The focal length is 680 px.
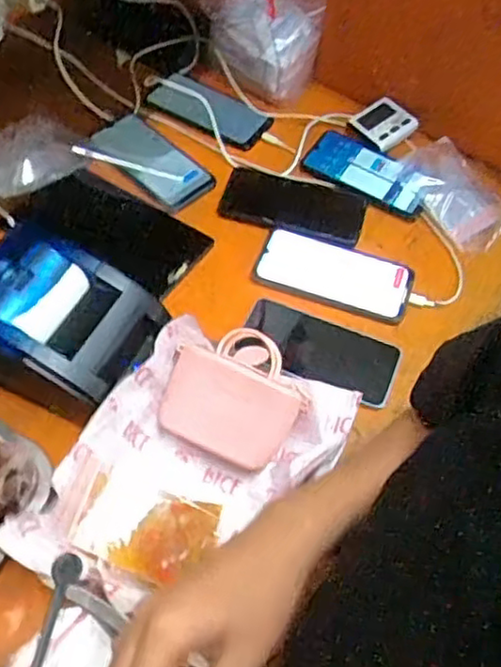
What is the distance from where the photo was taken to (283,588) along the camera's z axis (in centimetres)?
33.8

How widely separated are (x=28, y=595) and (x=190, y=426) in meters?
0.19

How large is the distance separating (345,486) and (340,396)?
0.731ft

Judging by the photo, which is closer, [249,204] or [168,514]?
[168,514]

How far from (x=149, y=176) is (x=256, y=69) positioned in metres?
0.23

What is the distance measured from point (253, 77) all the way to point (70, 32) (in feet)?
0.87

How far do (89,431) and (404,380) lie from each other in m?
0.32

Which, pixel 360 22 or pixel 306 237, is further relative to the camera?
pixel 360 22

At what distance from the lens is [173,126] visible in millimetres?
895

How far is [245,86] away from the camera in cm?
92.5

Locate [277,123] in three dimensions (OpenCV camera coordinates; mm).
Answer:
(37, -280, 898)

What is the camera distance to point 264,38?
0.86 meters

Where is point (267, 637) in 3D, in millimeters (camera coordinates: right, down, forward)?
(8, 149, 333)

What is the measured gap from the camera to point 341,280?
2.477 feet

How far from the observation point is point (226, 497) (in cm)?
61.1

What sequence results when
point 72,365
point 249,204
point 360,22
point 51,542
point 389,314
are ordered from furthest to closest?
point 360,22, point 249,204, point 389,314, point 72,365, point 51,542

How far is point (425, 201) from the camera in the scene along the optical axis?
2.691 ft

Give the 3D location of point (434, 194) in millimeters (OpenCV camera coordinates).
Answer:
(226, -170, 818)

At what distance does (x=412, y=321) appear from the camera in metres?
0.73

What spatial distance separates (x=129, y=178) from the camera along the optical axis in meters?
0.82

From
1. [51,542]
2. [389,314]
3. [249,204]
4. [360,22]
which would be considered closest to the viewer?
[51,542]

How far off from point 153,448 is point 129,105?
0.50 metres

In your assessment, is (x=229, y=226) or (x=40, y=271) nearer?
(x=40, y=271)
